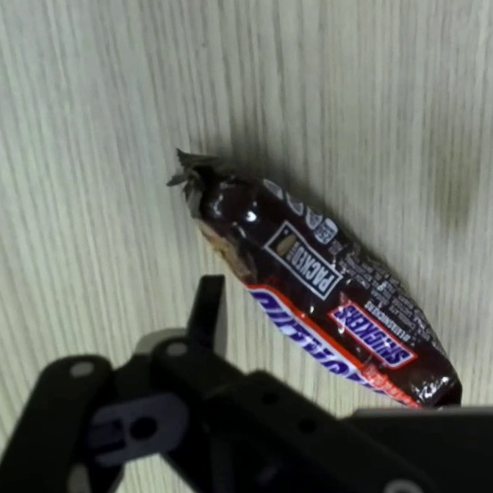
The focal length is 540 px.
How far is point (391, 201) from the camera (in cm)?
18.3
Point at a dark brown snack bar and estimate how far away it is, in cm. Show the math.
Pixel: (332, 298)
Opposite edges: (275, 325), (352, 239)
Size in the image = sqrt((352 - 275)^2 + (325 - 239)^2) = 115 px
Actual size: about 3.8 cm
Distance = focal length * actual size / size in the image = 540 * 3.8 / 115 = 17.8 cm
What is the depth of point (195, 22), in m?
0.159
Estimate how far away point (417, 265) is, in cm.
19.3
